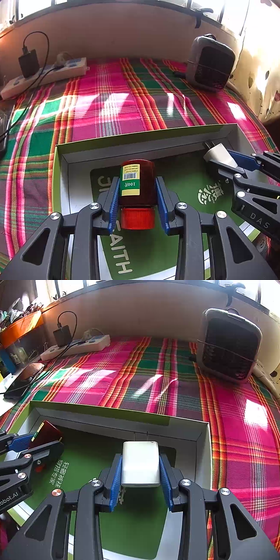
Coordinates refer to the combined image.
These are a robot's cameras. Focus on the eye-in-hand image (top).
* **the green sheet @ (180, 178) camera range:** 13.7 cm
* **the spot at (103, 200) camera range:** 8.2 cm
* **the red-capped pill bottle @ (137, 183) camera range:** 9.6 cm
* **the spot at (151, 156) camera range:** 14.8 cm
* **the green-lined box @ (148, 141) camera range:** 13.6 cm
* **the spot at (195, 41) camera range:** 21.5 cm
